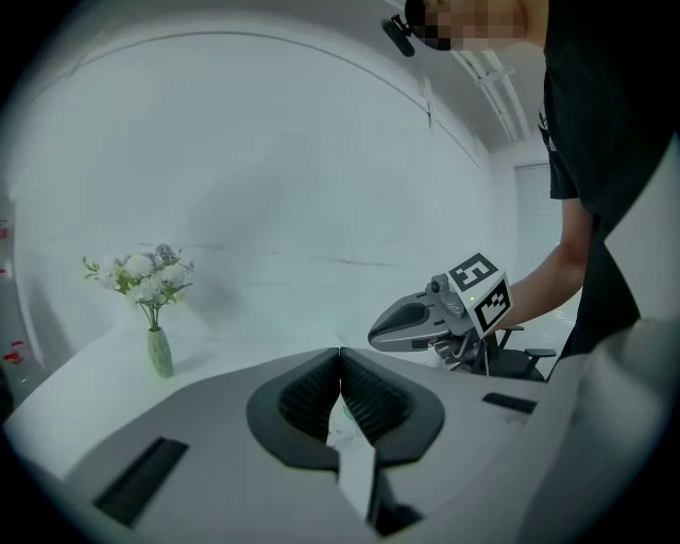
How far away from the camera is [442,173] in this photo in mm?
960

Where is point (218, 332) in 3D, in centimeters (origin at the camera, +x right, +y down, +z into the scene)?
(-45.3, 22.3, 48.5)

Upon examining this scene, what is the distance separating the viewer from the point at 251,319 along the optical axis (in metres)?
0.537

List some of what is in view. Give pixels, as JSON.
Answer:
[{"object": "pack", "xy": [344, 427]}]

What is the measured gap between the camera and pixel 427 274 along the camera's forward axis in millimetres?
965

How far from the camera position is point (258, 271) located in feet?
1.760

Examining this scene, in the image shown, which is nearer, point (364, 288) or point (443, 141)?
point (364, 288)

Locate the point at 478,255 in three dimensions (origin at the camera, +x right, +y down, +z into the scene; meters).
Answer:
(0.197, -0.023, 0.190)

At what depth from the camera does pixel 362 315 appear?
2.503 feet

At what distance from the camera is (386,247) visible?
78.0 centimetres

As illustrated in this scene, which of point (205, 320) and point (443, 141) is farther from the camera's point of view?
point (443, 141)

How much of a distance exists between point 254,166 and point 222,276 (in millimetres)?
411

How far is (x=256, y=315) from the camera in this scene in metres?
0.546

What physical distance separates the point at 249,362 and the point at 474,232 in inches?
74.80

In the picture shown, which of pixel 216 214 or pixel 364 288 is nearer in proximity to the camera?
pixel 216 214

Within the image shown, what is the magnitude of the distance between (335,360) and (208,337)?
640 millimetres

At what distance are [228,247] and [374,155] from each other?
0.770 m

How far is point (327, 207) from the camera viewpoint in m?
0.624
